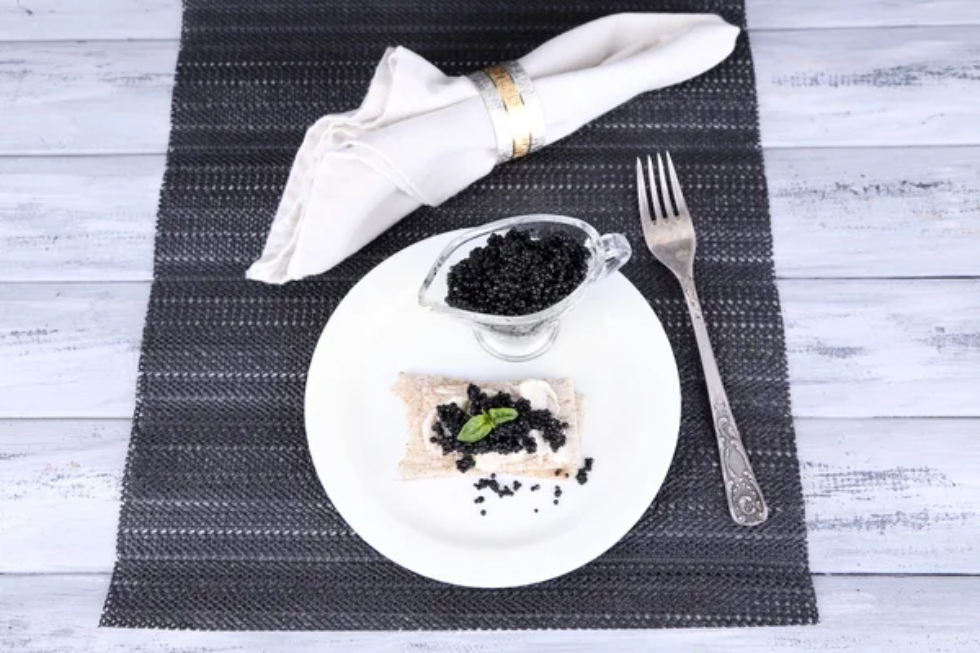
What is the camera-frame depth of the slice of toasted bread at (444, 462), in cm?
80.5
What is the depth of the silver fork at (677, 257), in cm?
83.6
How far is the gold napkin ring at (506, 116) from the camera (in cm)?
85.9
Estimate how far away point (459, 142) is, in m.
0.853
